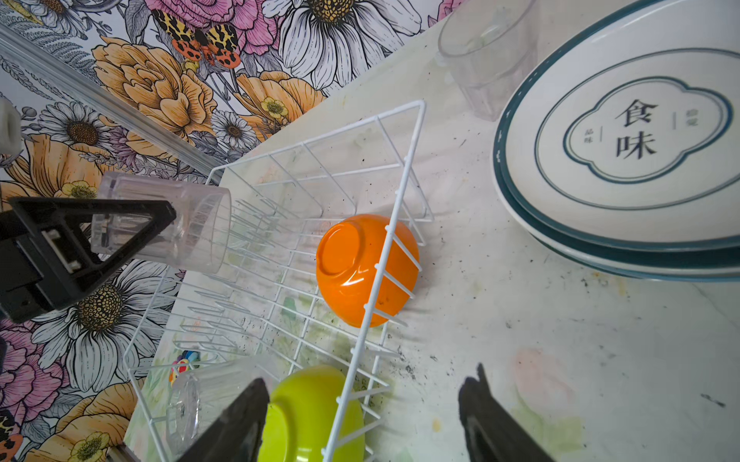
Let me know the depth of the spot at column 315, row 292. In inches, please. Roughly 14 in.
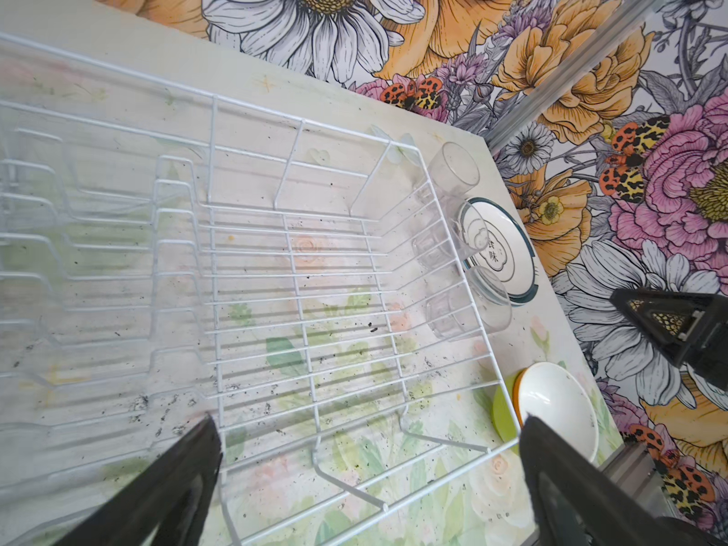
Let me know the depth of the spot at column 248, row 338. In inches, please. Roughly 12 in.
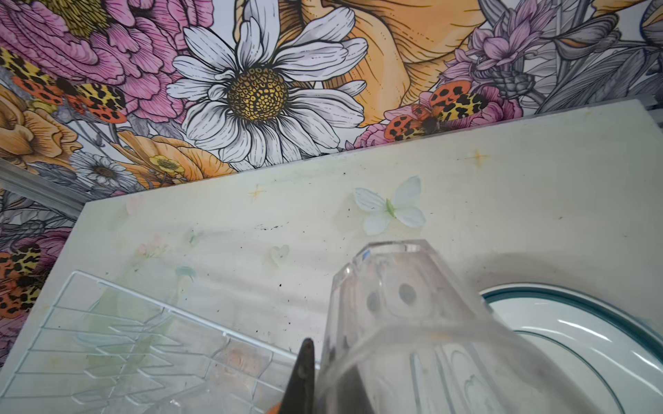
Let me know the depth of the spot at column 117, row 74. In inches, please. Roughly 13 in.
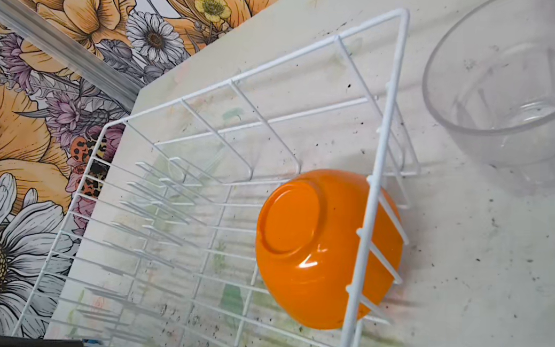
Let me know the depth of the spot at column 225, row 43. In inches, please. Roughly 26 in.
